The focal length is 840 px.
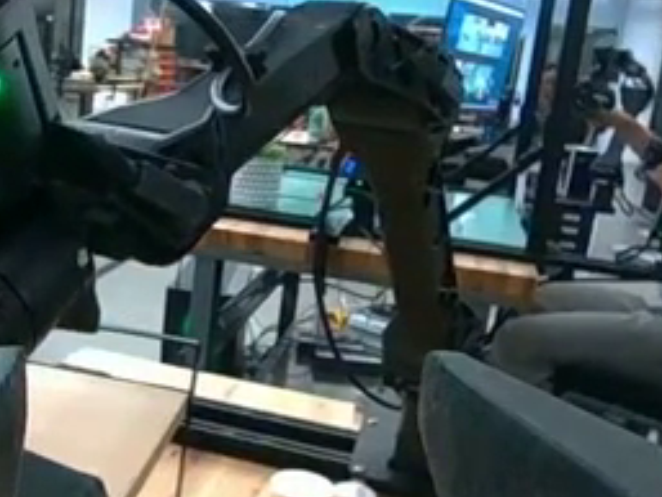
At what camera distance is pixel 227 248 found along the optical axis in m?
1.90

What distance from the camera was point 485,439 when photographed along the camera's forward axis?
94 millimetres

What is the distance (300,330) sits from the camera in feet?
9.51

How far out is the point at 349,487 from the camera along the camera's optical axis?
2.173ft

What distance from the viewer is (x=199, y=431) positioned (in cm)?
81.8

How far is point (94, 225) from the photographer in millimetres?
301

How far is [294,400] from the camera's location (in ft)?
3.08

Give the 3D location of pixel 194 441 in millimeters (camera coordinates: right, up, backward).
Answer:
(-137, -192, -819)

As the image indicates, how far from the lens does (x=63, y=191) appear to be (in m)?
0.29

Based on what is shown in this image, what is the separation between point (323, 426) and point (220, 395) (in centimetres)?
12.6

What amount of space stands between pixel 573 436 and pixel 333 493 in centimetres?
58.5

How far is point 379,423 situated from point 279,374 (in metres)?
1.75

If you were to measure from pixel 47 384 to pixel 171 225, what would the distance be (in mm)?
284

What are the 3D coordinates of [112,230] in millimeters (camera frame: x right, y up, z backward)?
(-82, 7, -302)

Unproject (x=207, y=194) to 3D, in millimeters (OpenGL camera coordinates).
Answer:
(-50, 22, -331)

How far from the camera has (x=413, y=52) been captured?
19.26 inches
